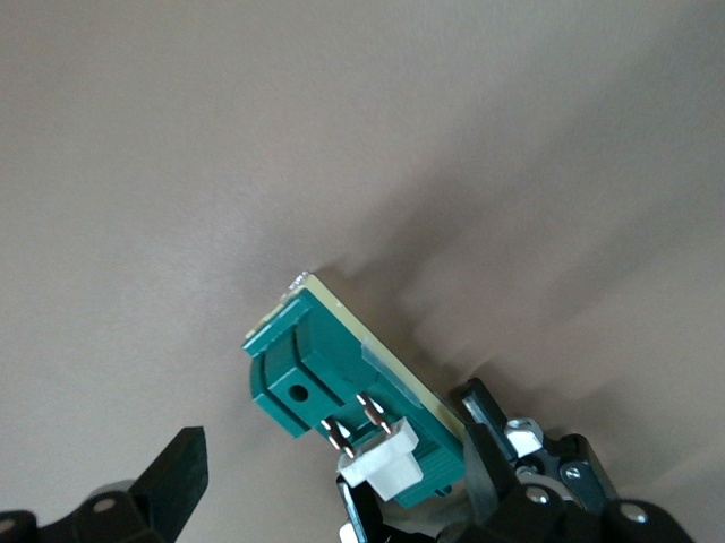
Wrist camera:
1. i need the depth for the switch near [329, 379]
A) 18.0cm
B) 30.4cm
A)
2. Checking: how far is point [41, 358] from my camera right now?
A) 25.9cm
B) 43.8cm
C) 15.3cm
A)
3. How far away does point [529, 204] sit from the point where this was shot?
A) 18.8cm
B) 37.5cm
A)
